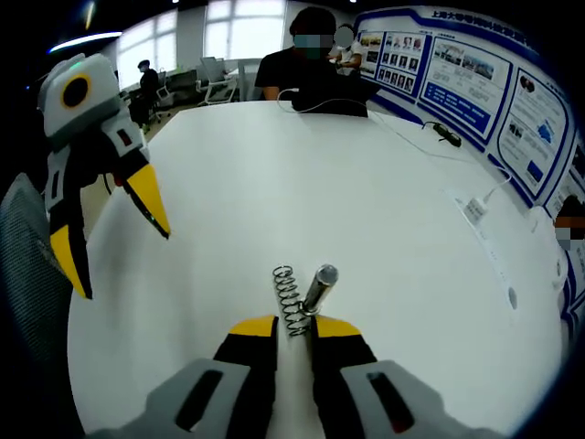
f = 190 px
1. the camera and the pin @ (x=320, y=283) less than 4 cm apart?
No.
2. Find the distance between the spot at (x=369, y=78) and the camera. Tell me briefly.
It's roughly 262.0 cm from the lens.
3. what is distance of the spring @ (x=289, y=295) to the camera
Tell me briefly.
Maybe 13.7 cm.
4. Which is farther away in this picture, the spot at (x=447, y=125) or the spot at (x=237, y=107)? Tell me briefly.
It's the spot at (x=447, y=125).
